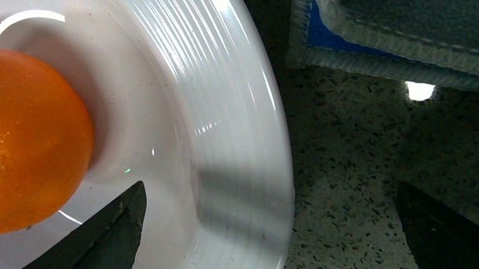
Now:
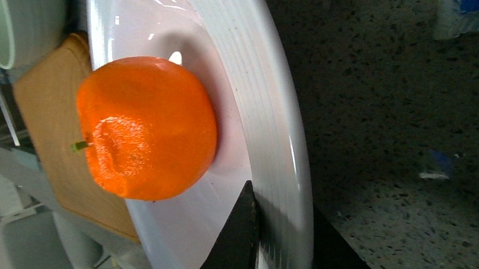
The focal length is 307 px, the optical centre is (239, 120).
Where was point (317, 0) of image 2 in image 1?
hidden
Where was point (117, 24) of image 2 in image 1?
out of view
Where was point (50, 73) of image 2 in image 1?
out of view
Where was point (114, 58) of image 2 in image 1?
out of view
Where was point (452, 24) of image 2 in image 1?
[300, 55]
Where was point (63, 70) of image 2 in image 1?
out of view
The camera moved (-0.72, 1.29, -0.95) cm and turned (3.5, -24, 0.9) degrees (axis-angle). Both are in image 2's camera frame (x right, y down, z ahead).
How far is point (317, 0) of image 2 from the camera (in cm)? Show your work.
In image 1: hidden, so can't triangulate
Depth by eye ≈ 11.9 cm
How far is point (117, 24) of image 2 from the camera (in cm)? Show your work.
In image 1: out of view, so can't triangulate
Depth by eye ≈ 17.8 cm
